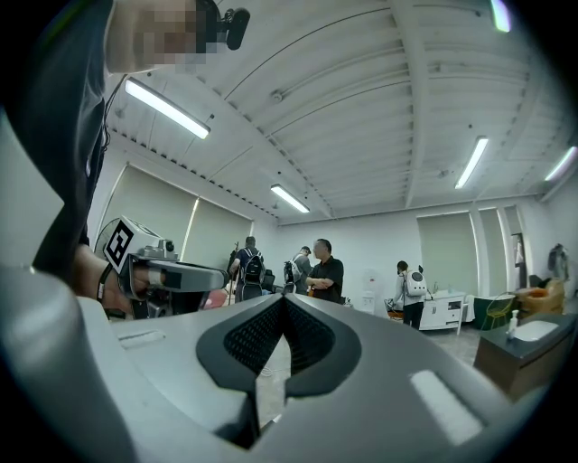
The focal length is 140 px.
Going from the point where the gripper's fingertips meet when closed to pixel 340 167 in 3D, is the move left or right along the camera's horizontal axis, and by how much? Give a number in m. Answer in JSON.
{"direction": "right", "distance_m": 0.833}

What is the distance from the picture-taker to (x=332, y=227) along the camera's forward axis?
358.9 cm

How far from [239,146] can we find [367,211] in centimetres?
300.3

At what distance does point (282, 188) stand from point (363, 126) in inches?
57.54

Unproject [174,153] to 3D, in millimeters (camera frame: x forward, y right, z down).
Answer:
(1826, -2040, -1318)

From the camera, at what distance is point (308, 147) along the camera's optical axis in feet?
5.699

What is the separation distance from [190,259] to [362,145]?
3820 millimetres

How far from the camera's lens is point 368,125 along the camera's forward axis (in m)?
1.242

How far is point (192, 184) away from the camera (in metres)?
2.492

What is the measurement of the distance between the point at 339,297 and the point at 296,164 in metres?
1.956

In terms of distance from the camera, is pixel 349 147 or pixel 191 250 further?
pixel 191 250

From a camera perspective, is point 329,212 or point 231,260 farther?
point 329,212

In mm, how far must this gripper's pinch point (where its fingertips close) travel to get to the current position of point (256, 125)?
1923

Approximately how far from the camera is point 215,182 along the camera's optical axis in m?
2.743

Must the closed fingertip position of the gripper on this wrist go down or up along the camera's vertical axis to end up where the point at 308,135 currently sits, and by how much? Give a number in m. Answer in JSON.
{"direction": "up", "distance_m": 1.221}

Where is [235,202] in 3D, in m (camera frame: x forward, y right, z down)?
(3.347, -1.386, -0.644)

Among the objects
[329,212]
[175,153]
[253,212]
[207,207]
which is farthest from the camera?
[253,212]

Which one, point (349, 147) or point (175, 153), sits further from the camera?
point (175, 153)

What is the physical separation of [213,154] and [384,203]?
11.981 ft

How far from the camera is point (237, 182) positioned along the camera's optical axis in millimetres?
2711

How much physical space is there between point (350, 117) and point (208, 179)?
2.864 meters

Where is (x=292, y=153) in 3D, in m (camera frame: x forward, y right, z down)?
(1.862, 0.047, -1.087)

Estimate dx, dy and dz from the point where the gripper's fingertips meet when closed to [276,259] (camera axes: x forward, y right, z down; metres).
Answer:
(4.188, -0.385, 0.976)

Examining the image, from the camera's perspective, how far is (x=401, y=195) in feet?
7.980

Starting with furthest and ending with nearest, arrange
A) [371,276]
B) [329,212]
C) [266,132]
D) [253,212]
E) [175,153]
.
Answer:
[253,212] → [329,212] → [371,276] → [175,153] → [266,132]

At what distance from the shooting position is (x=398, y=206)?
2.576 meters

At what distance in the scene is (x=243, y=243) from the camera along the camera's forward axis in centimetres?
373.9
